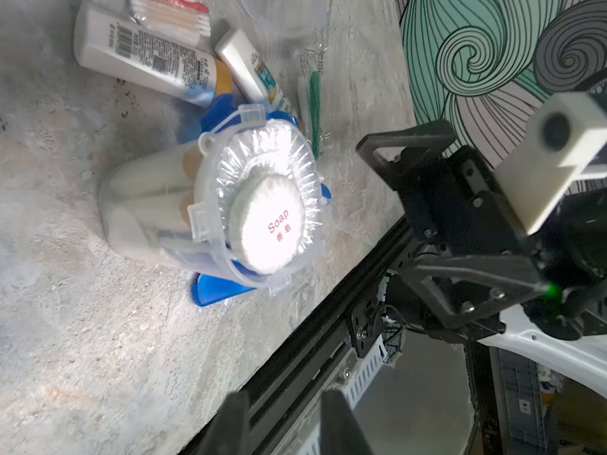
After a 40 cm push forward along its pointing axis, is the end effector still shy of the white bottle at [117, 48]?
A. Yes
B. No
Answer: B.
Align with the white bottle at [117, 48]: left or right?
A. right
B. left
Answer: B.
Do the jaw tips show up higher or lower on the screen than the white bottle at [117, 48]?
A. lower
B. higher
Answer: A.
